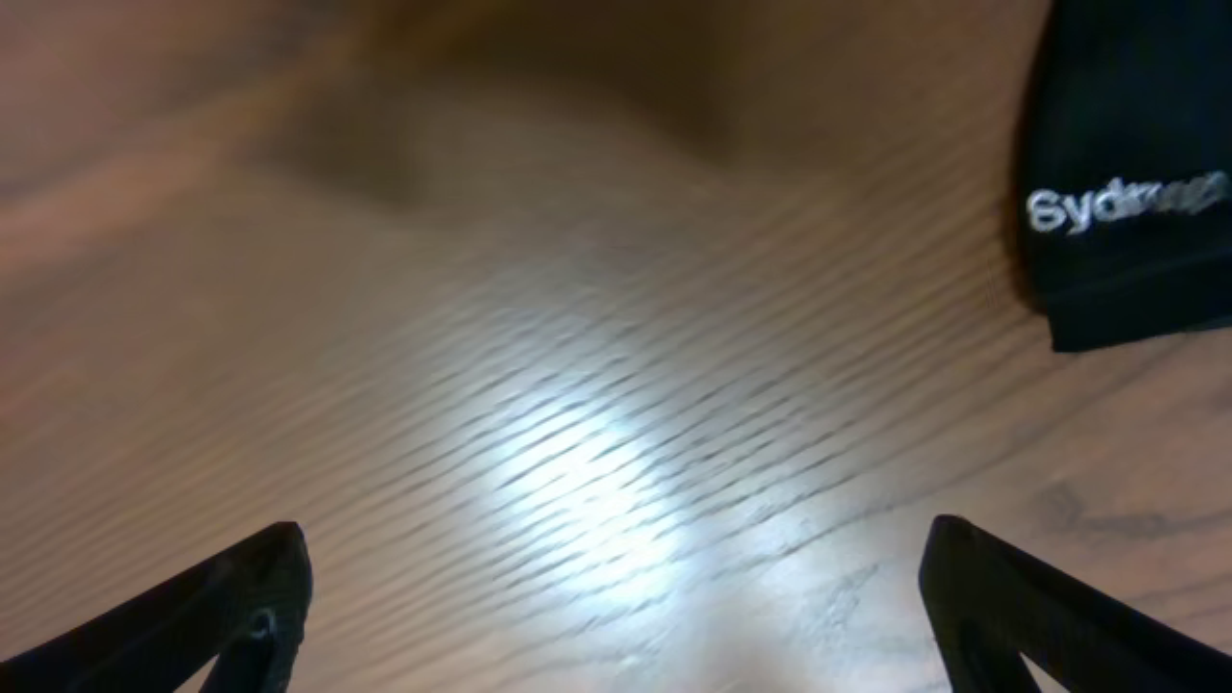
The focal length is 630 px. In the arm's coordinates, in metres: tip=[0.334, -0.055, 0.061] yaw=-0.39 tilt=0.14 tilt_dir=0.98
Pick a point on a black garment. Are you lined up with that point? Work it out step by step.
Black garment: at (1129, 174)
Where the gripper would land: (603, 397)
Error right in the picture ≈ 0.116 m
Error up in the picture ≈ 0.057 m
Picture right, in the arm's axes = (cos(yaw), sin(yaw)) = (cos(-0.39), sin(-0.39)) = (0.925, -0.380)
Picture up, in the arm's axes = (-sin(yaw), cos(yaw)) = (0.380, 0.925)
Move = error right · picture right + error up · picture up = 0.116 · (0.925, -0.380) + 0.057 · (0.380, 0.925) = (0.129, 0.009) m
Target = tip + move = (0.334, -0.055) + (0.129, 0.009) = (0.463, -0.046) m
Length of the move = √(0.129² + 0.009²) = 0.129 m
Lined up (within 0.02 m)? 0.129 ≥ 0.02, so no
